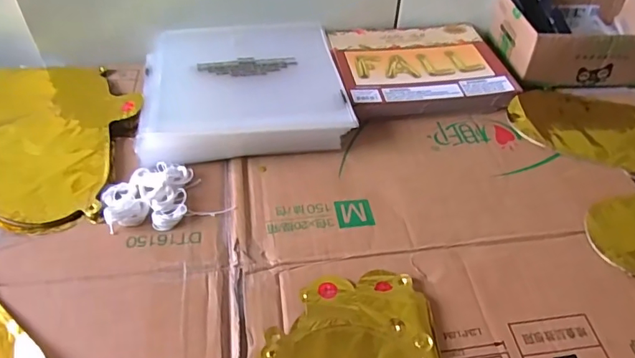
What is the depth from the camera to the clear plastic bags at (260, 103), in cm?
57.7
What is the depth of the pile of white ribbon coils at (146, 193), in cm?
46.1
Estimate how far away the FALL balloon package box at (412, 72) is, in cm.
62.7
